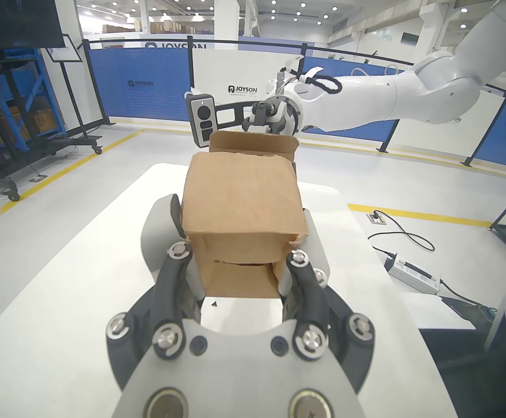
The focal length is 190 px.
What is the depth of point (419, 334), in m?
0.262
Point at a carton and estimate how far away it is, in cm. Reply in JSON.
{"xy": [243, 218], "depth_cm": 10.1}
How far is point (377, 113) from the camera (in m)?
0.306
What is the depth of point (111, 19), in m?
3.120
